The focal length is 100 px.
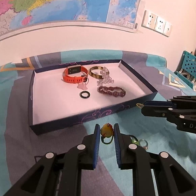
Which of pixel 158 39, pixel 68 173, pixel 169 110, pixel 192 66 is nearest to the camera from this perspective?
pixel 68 173

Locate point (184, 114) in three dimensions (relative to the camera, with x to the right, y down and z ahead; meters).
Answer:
(0.119, 0.022, 0.105)

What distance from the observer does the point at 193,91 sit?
14.06 inches

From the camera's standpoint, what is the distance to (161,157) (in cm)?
5.7

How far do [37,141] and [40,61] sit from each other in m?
0.261

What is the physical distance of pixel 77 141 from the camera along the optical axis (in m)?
0.161

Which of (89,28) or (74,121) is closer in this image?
(74,121)

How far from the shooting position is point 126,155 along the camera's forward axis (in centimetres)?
6.9

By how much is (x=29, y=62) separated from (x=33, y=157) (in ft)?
0.955

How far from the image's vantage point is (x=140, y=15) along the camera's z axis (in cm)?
31.6

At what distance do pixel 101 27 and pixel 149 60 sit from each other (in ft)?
1.073

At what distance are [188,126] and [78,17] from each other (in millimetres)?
394

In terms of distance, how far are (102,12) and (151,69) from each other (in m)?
0.322

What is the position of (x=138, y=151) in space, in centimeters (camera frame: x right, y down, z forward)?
(3.0, 4.1, 6.8)

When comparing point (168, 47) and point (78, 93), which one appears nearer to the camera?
point (78, 93)

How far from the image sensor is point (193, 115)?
9.2 centimetres

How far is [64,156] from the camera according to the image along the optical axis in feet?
0.235

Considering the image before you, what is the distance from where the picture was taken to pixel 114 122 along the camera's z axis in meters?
0.199

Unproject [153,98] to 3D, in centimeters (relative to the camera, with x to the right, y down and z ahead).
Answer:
(15.2, 0.1, 25.8)

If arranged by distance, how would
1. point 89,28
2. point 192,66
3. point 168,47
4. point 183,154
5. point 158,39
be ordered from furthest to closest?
point 192,66 > point 168,47 > point 158,39 > point 89,28 > point 183,154

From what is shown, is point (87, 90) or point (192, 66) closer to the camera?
point (87, 90)

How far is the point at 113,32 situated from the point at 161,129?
374mm

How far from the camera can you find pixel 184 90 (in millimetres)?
340
